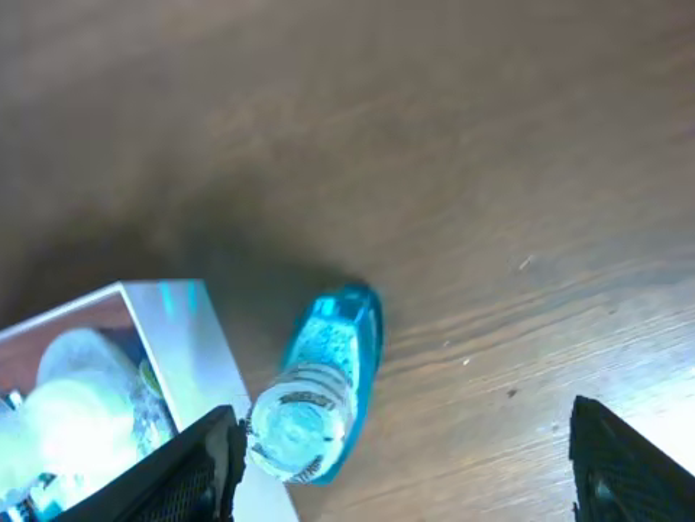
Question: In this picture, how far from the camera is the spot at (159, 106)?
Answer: Around 0.342 meters.

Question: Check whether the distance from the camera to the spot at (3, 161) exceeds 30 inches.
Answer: No.

